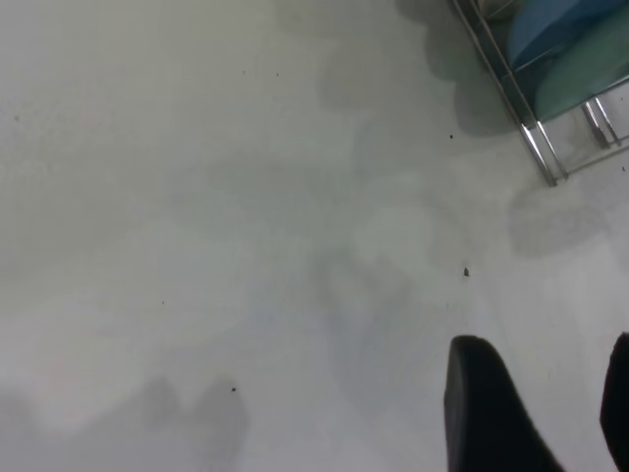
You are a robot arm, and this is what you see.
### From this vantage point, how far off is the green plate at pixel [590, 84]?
31.2 centimetres

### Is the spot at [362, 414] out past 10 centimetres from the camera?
yep

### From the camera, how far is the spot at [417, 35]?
34.4 centimetres

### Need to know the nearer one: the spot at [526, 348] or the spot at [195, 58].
the spot at [195, 58]

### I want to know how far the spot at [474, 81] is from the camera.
36.4 centimetres

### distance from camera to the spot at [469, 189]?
33.5 centimetres

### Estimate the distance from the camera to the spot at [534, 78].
35.6 centimetres

